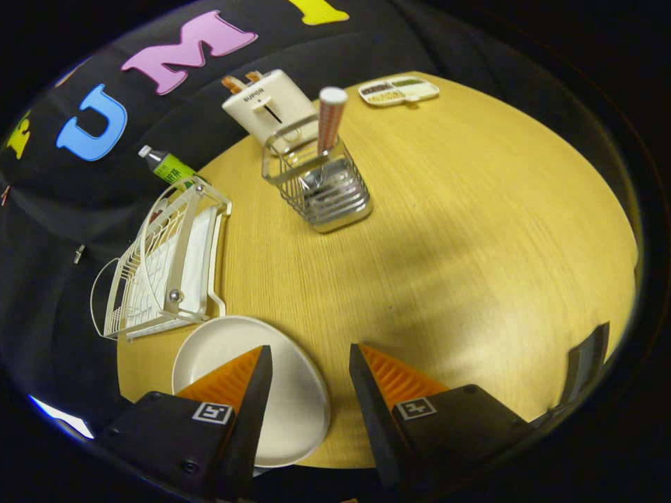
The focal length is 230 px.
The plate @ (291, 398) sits 15.4 cm from the camera.
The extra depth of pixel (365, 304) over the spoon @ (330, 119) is 8.1 cm.
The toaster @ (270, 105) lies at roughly 26.2 cm from the camera.
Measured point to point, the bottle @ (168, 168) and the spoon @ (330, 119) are 44.1 cm apart.
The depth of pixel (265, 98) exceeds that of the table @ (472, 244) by 8.0 cm.
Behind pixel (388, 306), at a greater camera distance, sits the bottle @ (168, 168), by 17.9 cm.
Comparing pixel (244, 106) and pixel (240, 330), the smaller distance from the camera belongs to pixel (240, 330).
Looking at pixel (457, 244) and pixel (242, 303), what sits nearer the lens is pixel (457, 244).
